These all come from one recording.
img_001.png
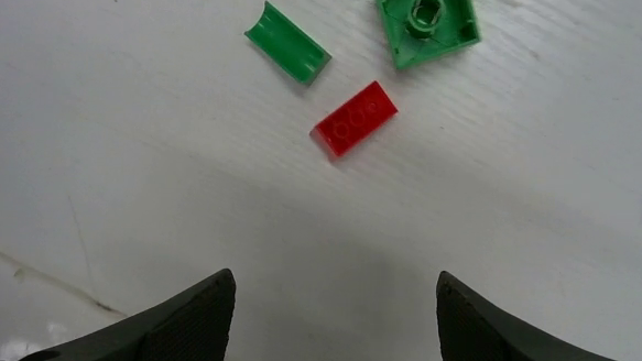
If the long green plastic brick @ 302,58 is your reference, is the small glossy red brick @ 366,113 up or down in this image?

down

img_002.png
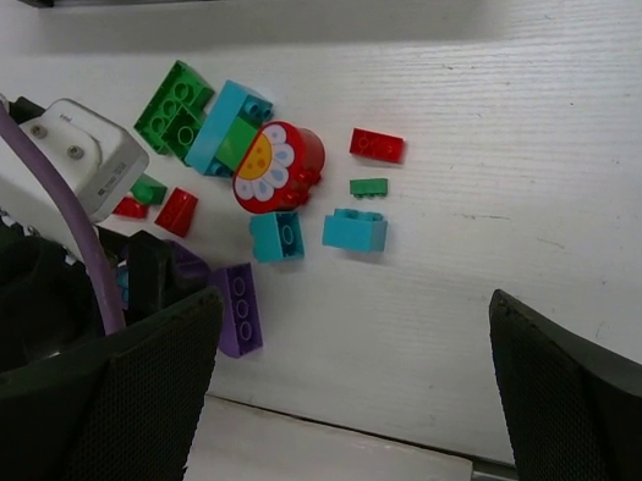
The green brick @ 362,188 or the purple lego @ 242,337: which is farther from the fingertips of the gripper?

purple lego

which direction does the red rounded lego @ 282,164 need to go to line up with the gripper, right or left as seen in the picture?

right

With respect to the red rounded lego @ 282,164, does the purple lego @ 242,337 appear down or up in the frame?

down

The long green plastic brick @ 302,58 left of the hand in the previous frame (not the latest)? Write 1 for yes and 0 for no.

1

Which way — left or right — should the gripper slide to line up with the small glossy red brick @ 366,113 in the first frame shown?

right

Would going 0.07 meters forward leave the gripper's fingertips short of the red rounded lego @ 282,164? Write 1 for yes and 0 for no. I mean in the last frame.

1

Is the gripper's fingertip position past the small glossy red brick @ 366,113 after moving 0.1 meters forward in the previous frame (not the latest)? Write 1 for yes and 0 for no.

1

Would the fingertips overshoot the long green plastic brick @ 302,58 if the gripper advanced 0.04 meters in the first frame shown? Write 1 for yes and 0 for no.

0

